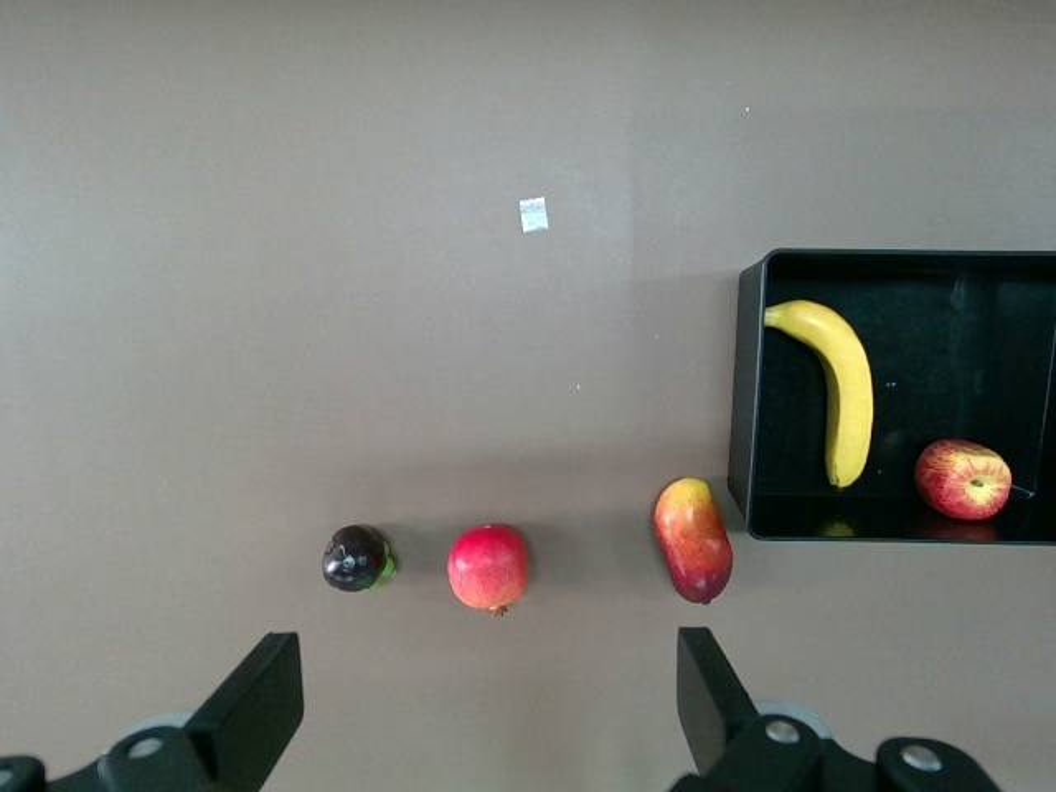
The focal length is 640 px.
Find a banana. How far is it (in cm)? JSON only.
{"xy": [812, 322], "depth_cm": 56.7}
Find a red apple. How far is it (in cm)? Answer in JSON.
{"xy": [962, 479], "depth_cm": 56.2}
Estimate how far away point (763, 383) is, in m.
0.617
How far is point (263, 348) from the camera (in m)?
0.628
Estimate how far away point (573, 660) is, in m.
0.670
